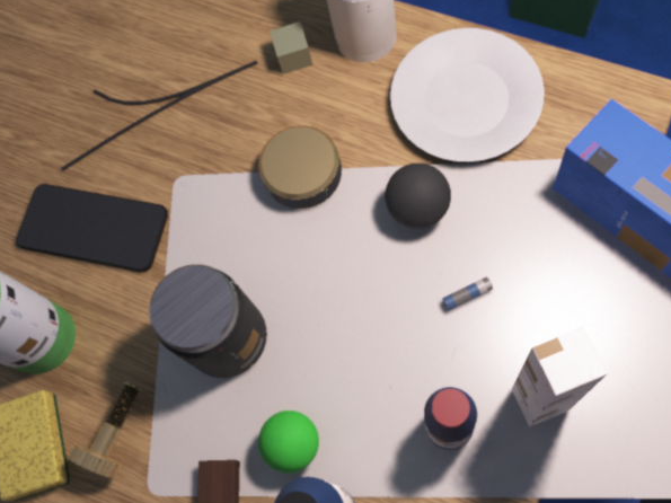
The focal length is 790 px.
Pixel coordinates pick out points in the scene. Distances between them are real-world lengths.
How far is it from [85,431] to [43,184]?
280 mm

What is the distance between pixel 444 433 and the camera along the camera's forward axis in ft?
2.171

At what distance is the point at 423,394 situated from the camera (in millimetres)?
766

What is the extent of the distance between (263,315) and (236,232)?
9.7 centimetres

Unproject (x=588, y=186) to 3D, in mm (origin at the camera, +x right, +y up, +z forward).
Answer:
(241, 62, 754)

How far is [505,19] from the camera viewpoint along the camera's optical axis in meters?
1.968

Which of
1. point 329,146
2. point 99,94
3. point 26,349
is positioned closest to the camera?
point 26,349

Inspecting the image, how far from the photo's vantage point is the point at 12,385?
823mm

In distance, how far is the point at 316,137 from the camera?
2.731 ft

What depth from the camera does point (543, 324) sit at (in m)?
0.773

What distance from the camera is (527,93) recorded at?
0.843 meters

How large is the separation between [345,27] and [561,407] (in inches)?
17.47

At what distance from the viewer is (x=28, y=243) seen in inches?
34.08

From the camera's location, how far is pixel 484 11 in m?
1.984

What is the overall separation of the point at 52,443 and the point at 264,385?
21.1 cm

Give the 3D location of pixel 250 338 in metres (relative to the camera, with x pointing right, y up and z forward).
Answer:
(-0.079, -0.082, 0.743)

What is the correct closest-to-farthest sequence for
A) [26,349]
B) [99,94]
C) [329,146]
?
[26,349] → [329,146] → [99,94]

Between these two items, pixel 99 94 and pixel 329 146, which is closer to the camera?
pixel 329 146

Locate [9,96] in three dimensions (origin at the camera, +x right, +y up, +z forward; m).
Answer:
(-0.386, 0.183, 0.942)

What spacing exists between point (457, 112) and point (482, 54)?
0.073 meters

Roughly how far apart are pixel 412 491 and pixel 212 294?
260 mm

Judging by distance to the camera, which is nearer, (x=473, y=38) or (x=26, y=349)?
(x=26, y=349)
